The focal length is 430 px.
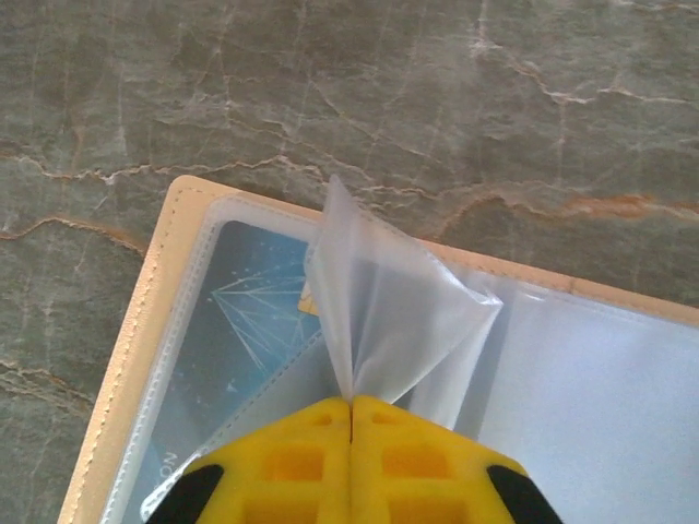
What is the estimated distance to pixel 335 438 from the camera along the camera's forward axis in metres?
0.072

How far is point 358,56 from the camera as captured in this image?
0.118m

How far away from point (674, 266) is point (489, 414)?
2.28 inches

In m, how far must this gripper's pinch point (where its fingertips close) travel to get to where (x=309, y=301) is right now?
0.030

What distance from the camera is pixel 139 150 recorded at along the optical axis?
4.70 inches

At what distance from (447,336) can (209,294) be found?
61mm

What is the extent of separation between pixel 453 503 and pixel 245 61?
11.8 centimetres

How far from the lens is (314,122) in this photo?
11.6cm

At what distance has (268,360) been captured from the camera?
0.343ft

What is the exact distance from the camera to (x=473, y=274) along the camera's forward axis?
0.104 metres

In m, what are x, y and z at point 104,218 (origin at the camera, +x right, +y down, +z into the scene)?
(-0.069, -0.011, 0.117)

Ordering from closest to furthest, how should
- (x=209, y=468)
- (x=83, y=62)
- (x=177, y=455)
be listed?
(x=209, y=468)
(x=177, y=455)
(x=83, y=62)

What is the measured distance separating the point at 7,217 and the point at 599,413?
161mm

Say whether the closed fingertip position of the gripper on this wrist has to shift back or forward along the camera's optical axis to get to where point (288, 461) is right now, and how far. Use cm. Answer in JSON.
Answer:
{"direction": "back", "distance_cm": 2.2}

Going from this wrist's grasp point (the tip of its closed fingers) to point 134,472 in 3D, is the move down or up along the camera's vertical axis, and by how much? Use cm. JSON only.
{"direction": "down", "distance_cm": 1.8}

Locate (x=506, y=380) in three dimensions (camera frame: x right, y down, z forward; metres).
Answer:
(0.034, 0.028, 0.096)

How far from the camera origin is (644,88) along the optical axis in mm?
110

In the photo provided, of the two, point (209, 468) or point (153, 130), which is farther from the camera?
point (153, 130)

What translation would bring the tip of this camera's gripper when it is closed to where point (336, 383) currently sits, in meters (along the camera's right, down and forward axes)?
(-0.004, -0.005, 0.010)

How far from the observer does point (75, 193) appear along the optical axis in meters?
0.119

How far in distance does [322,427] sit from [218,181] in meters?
0.072

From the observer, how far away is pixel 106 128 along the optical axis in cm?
12.1

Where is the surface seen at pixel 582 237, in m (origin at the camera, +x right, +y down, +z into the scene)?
(0.057, -0.005, 0.105)

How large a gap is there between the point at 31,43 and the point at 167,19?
43 millimetres

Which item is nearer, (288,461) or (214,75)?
(288,461)

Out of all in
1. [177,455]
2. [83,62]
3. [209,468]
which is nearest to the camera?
[209,468]

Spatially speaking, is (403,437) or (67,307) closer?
(403,437)
